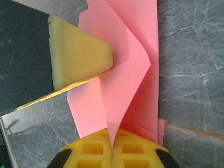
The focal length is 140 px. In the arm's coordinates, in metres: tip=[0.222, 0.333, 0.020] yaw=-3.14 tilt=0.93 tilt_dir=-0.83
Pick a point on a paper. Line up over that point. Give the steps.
Paper: pixel (122, 70)
Going straight down, the gripper lands at: (119, 133)
Error right in the picture ≈ 0.011 m
Error up in the picture ≈ 0.042 m
Picture right, in the arm's axes = (cos(yaw), sin(yaw)) = (cos(-3.14), sin(-3.14)) = (-1.000, -0.002)
Picture up, in the arm's axes = (-sin(yaw), cos(yaw)) = (0.002, -1.000)
Move = error right × picture right + error up × picture up = 0.011 × (-1.000, -0.002) + 0.042 × (0.002, -1.000) = (-0.011, -0.042) m
Target = tip + move = (0.222, 0.333) + (-0.011, -0.042) = (0.211, 0.291) m
Distance to move = √((-0.011)² + (-0.042)²) = 0.043 m
Lined up before the move (within 0.02 m)? 0.043 ≥ 0.02, so no
